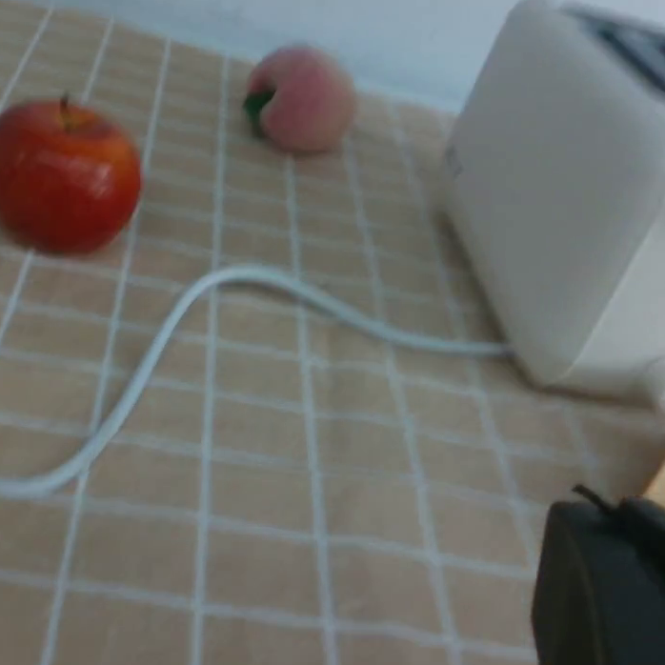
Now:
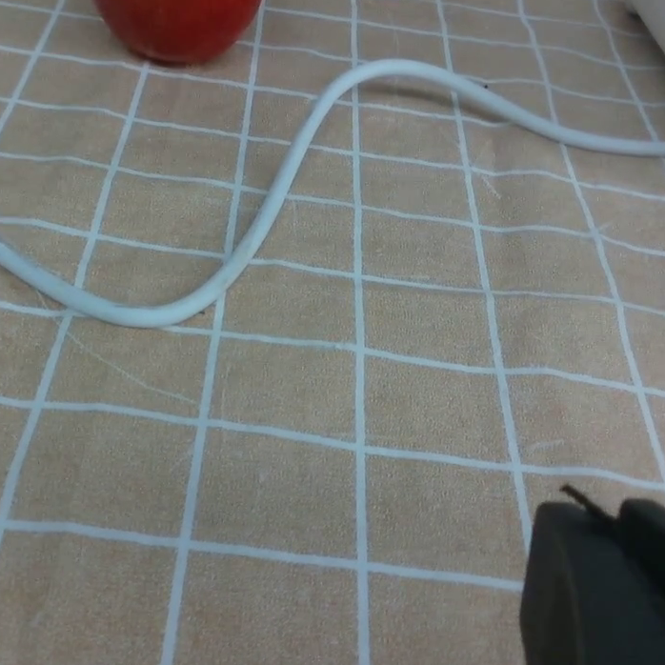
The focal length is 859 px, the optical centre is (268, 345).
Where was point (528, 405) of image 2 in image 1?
[342, 569]
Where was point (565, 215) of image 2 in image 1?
[383, 402]
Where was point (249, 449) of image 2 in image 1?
[100, 608]
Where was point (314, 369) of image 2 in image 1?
[163, 536]
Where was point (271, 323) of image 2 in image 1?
[127, 494]
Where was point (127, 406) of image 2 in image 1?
out of view
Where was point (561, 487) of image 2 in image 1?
[364, 642]
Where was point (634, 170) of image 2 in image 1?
[442, 364]
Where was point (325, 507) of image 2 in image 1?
[163, 661]
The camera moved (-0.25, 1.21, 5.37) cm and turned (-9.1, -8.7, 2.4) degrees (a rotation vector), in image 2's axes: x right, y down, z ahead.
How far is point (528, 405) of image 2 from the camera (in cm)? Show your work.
Match in image 1: (342, 569)
Lens distortion: small
Corrected for the turn = (342, 569) rotated by (9.1, 8.7, -2.4) degrees = (479, 426)
Disparity in x = 479 - 528 = -49 px
Pixels from centre = 479 - 268 = 211 px
Depth = (focal length * move right - pixels from centre * move ahead) / disparity = (859 * (-0.25) - 211 * 5.37) / (-49) = (-214.75 - 1133.07) / (-49) = -1347.82 / (-49) = 27.5 cm
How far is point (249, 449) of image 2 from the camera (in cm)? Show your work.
Match in image 1: (100, 608)
Lens distortion: small
Corrected for the turn = (100, 608) rotated by (9.1, 8.7, -2.4) degrees = (244, 465)
Disparity in y = 465 - 449 = 16 px
Pixels from centre = 465 - 345 = 120 px
Depth = (focal length * move down - pixels from centre * move ahead) / disparity = (859 * 1.21 - 120 * 5.37) / 16 = (1039.39 - 644.4) / 16 = 394.99 / 16 = 24.7 cm
